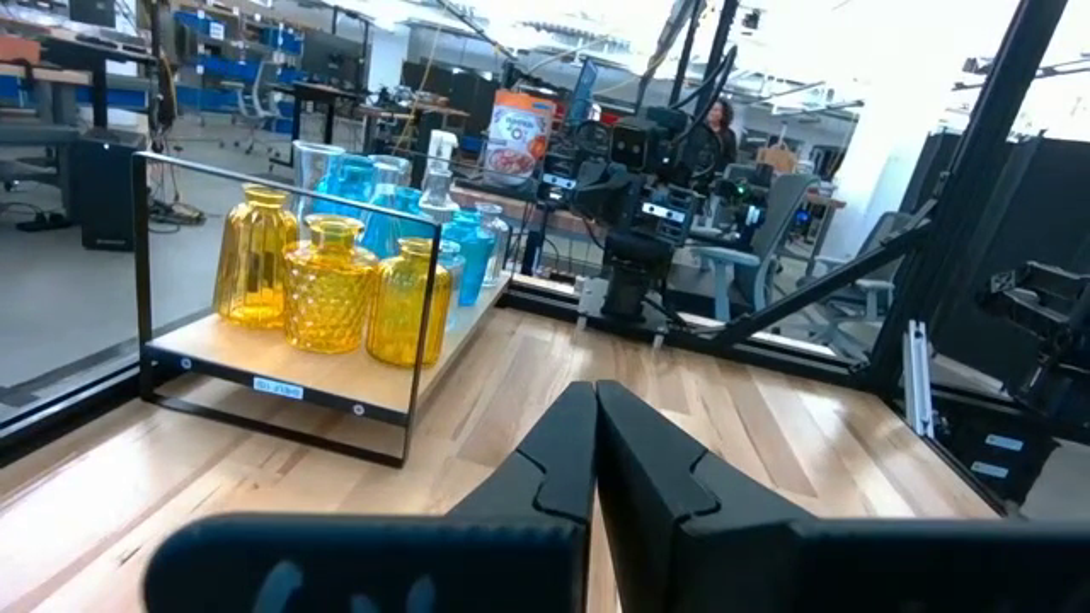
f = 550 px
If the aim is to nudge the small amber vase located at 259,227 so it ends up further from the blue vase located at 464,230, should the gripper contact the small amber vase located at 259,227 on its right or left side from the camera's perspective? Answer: right
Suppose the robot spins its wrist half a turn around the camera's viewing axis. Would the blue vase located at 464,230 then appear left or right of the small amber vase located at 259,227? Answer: left
